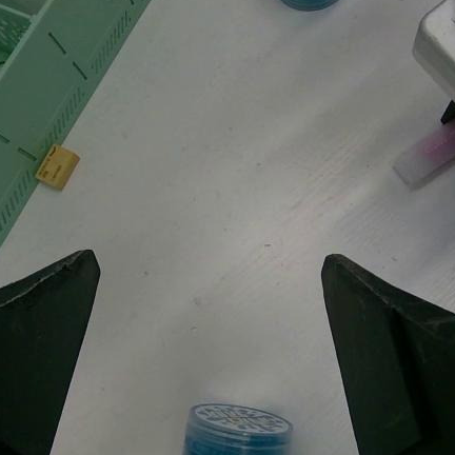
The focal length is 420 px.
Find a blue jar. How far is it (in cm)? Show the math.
Location: (238, 432)
Edge pixels: (185, 433), (291, 433)
Span in pixels = 291 - 185 = 106 px
Real span ≈ 6.1 cm
Depth = focal length · real span / span in pixels = 420 · 6.1 / 106 = 24.2 cm
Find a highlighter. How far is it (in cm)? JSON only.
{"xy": [441, 151], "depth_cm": 29.9}
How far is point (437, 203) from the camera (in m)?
0.297
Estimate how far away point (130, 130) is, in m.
0.347
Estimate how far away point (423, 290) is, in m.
0.284
